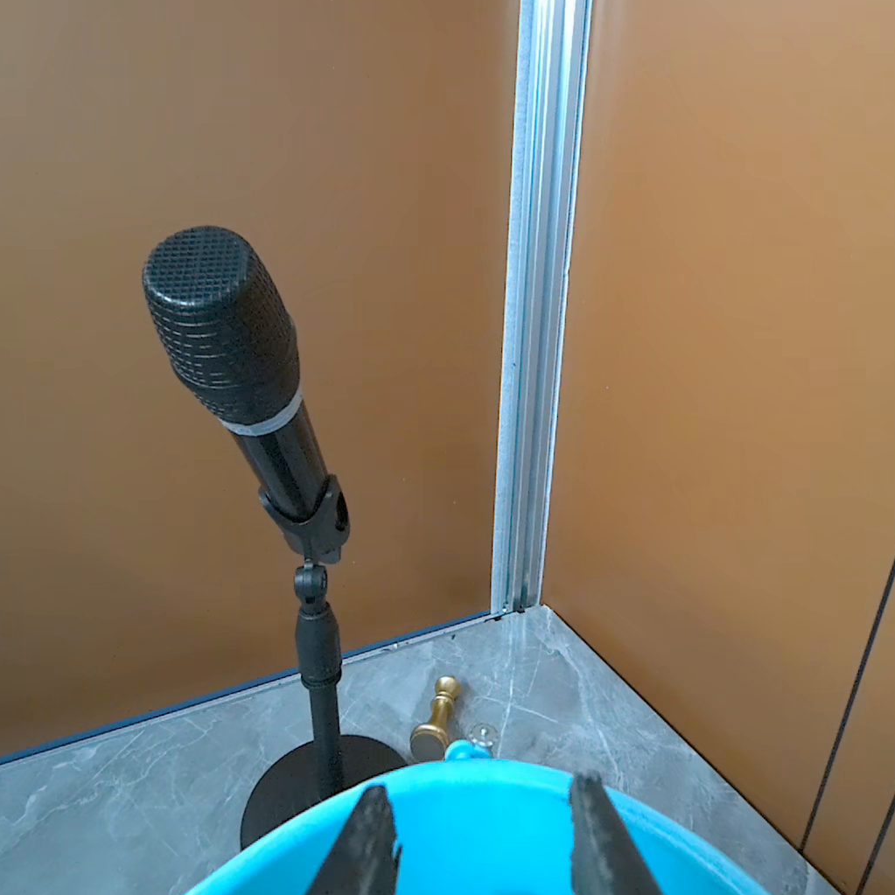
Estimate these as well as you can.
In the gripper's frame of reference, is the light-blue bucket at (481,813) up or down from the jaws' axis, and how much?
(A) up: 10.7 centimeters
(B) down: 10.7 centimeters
B
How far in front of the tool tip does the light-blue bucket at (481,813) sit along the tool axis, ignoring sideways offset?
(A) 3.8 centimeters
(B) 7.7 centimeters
B
